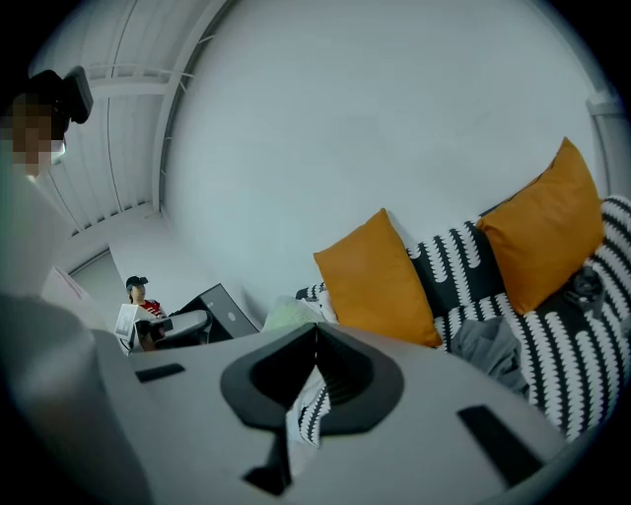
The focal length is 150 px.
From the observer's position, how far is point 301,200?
2.084 feet

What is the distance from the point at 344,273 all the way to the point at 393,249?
0.198 meters

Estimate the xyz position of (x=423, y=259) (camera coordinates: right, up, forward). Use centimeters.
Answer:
(38.5, -3.2, 46.6)

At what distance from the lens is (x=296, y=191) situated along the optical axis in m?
0.627

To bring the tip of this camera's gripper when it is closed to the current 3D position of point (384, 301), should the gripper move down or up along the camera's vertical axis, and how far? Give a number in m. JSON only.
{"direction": "down", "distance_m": 0.111}

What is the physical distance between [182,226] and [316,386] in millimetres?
1926

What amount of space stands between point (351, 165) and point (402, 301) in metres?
0.495

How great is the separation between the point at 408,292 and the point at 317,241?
1.413 feet

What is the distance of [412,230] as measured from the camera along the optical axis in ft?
1.605

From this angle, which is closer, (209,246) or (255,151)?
(255,151)

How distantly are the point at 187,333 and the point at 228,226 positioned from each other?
942 millimetres

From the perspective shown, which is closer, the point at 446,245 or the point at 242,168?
the point at 446,245

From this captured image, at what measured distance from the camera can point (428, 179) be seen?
0.392 metres

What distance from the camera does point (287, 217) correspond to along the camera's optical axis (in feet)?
2.308

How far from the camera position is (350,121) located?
0.415m

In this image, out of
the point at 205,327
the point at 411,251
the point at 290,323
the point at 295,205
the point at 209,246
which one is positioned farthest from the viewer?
the point at 209,246

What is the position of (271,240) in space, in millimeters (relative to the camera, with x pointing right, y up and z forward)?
(-251, 61, 816)

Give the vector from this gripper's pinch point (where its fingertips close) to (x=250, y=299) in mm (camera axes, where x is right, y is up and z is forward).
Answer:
(-593, -391, 1162)

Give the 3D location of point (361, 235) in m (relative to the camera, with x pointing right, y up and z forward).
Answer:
(0.165, 0.058, 0.528)

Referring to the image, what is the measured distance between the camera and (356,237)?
1.784 ft

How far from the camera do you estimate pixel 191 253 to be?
151.0 cm

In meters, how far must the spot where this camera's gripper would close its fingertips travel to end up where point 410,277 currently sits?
0.435

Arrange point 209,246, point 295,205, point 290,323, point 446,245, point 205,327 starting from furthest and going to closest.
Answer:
point 209,246 > point 295,205 > point 290,323 > point 446,245 > point 205,327

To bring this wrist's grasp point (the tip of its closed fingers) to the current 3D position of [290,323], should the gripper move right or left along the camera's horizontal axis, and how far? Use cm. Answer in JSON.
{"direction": "left", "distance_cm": 10.0}

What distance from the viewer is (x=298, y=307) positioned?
638 mm

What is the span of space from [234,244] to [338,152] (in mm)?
906

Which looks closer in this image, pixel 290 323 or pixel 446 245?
pixel 446 245
